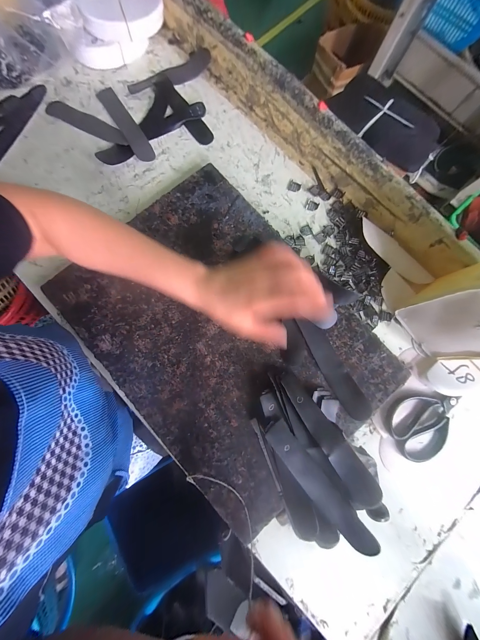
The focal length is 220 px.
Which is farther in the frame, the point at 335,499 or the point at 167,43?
the point at 167,43

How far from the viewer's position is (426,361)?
1.208ft

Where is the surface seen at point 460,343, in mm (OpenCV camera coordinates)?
(323, 35, 318)

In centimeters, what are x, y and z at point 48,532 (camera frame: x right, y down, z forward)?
(-16.7, 18.5, 18.9)

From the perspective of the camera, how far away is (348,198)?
1.358ft

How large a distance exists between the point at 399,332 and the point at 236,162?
1.441ft

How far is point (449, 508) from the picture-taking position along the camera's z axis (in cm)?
34.2

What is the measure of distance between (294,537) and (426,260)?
50.8 centimetres

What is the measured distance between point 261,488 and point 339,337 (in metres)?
0.26

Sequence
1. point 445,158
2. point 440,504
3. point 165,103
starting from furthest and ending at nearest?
1. point 445,158
2. point 165,103
3. point 440,504

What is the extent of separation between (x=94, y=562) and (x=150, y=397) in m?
1.16

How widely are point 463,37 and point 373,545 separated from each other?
78.21 inches

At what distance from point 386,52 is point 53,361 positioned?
1.69 m

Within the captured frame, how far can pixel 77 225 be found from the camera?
0.812 ft

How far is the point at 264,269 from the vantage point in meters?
0.26

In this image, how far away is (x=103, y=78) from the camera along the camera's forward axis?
0.45 metres

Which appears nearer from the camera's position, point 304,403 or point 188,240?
point 304,403

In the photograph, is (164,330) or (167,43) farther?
(167,43)

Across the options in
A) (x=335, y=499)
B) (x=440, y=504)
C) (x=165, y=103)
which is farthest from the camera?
(x=165, y=103)

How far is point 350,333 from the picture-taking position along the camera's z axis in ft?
1.17

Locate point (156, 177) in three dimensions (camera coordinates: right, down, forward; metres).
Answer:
(-0.158, -0.270, 0.413)

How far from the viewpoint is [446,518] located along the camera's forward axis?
34.0 centimetres

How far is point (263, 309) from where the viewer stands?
260mm
